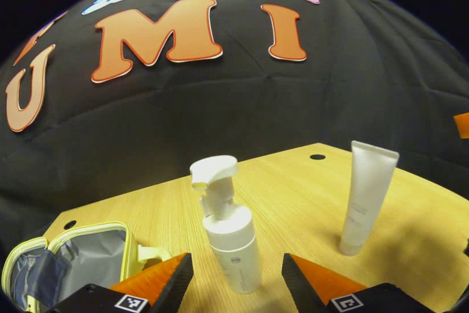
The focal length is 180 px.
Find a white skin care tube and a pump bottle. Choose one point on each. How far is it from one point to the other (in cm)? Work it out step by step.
White skin care tube: at (373, 160), depth: about 14.7 cm
Pump bottle: at (227, 216), depth: about 13.3 cm
Offset across the image: about 15.5 cm
Depth offset = 14.7 - 13.3 = 1.4 cm
Distance = sqrt(offset across the image^2 + depth offset^2) = sqrt(15.5^2 + 1.4^2) = 15.6 cm
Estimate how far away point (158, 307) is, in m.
0.07
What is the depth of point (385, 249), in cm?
19.8
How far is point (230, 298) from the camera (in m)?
0.21
